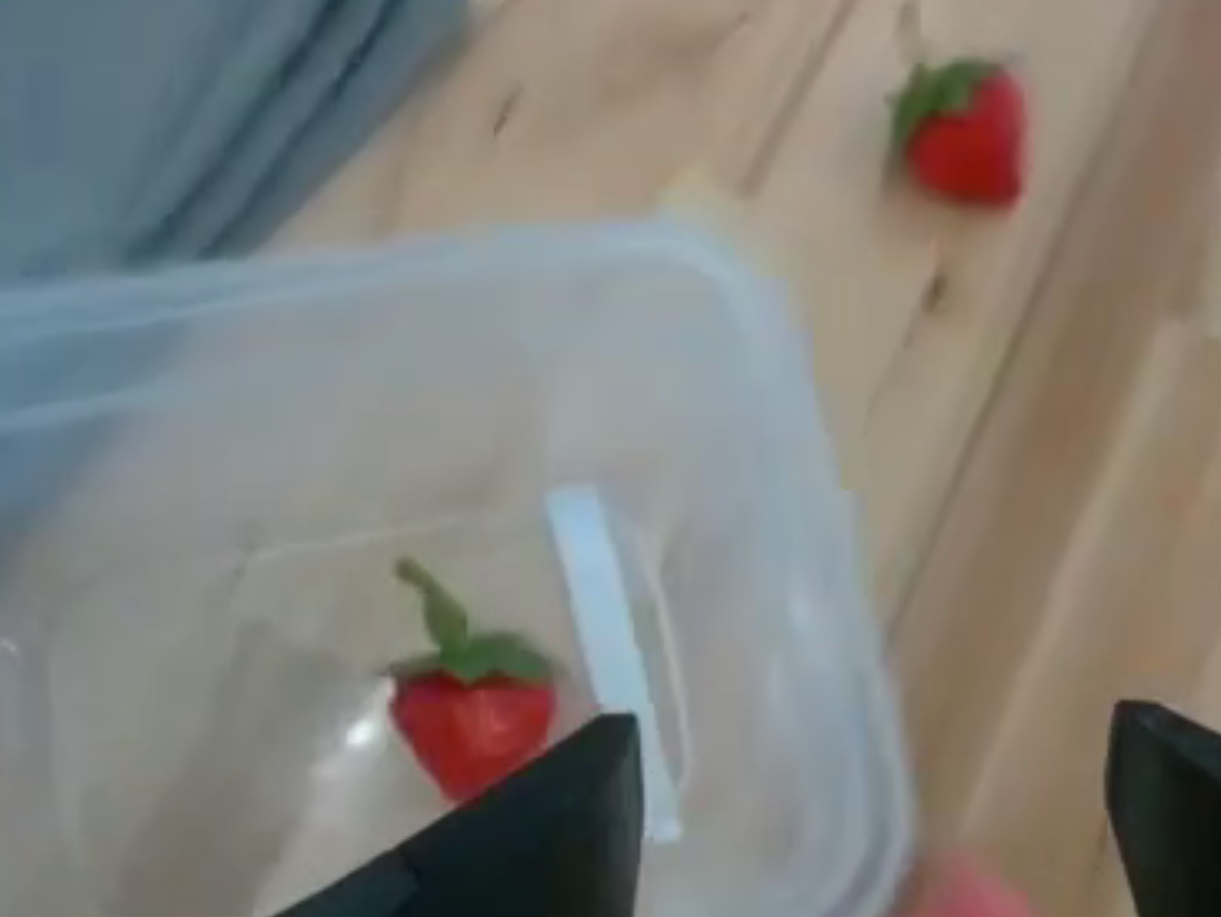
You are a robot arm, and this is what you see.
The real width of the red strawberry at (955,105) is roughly 3.3 centimetres.
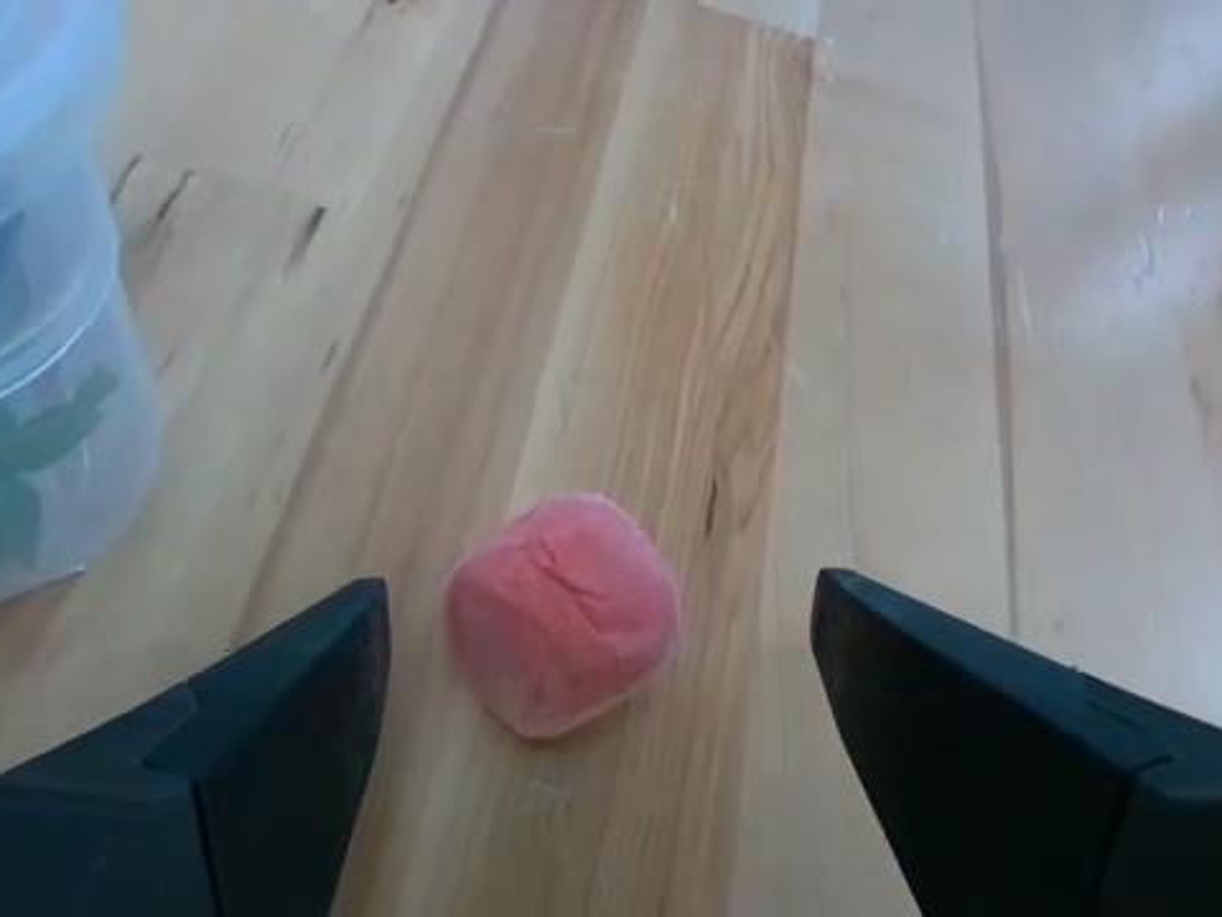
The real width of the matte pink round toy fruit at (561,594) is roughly 3.2 centimetres.
